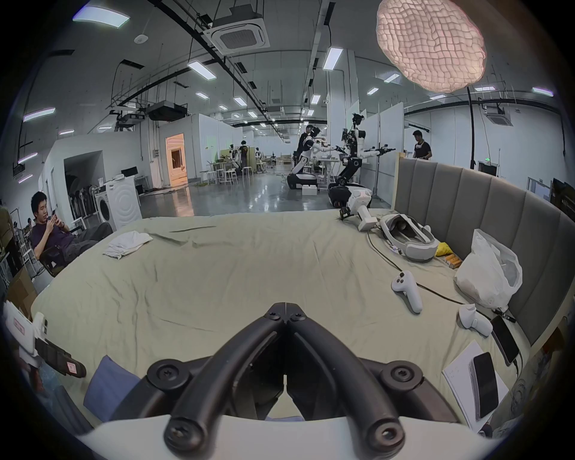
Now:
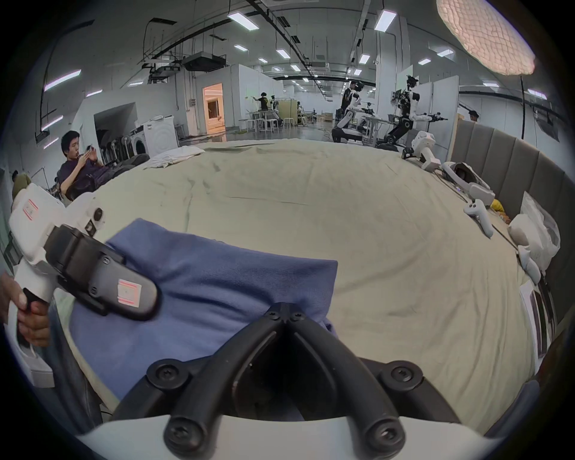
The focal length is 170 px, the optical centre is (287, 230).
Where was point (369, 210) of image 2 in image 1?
hidden
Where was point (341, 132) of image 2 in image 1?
[296, 178]
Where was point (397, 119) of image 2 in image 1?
[346, 159]
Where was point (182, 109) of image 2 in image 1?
[146, 160]
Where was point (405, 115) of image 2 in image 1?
[354, 154]
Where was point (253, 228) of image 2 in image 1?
[175, 355]
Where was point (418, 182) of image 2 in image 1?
[342, 262]
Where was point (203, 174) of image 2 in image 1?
[145, 282]
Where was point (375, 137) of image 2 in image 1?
[329, 176]
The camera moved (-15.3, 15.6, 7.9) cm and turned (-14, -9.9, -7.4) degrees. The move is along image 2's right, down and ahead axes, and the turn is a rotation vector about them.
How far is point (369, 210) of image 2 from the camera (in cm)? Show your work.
Same point in image 1: hidden, so can't triangulate
Estimated depth ≈ 27.2 cm
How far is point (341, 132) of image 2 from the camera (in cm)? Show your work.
Same point in image 1: (296, 178)
Lens distortion: too large to triangulate
Estimated depth ≈ 324.5 cm
